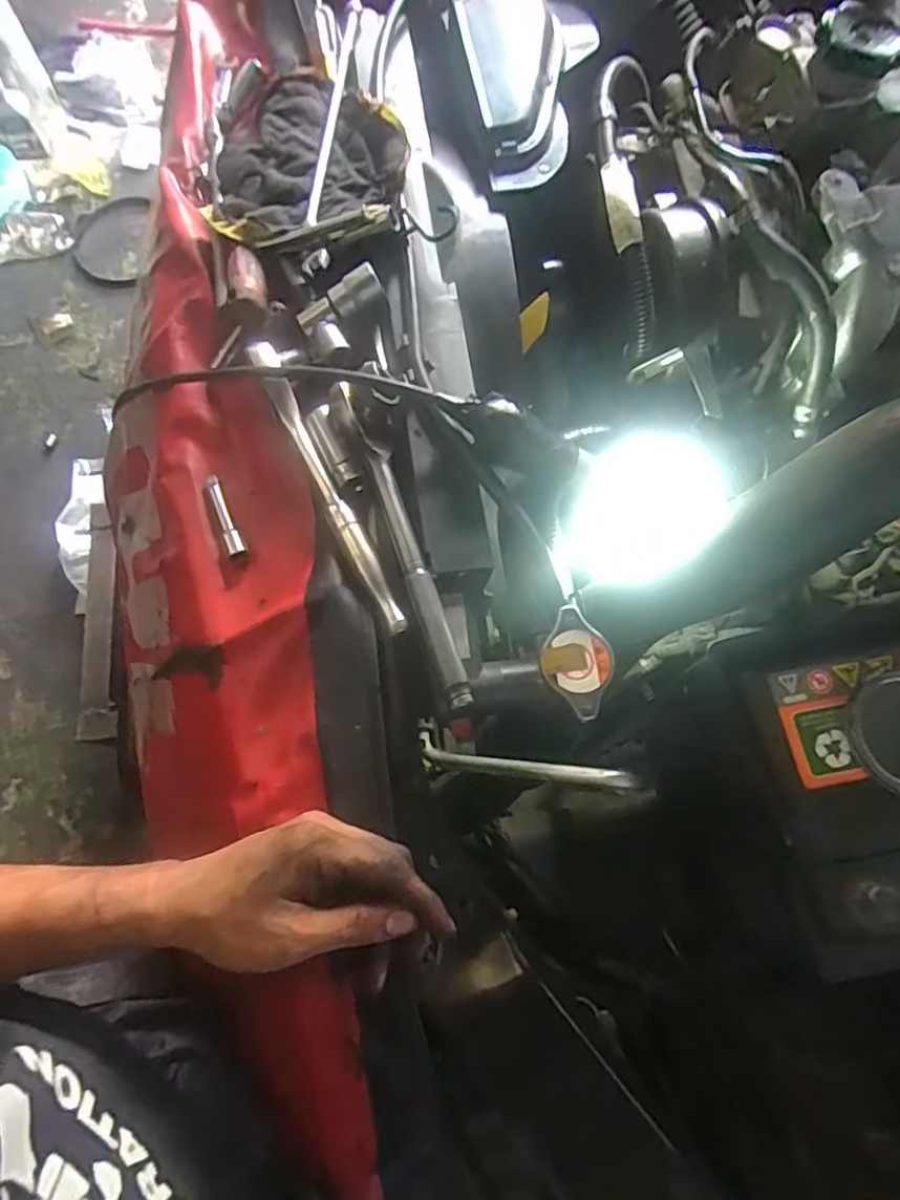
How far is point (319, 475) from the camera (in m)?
0.433
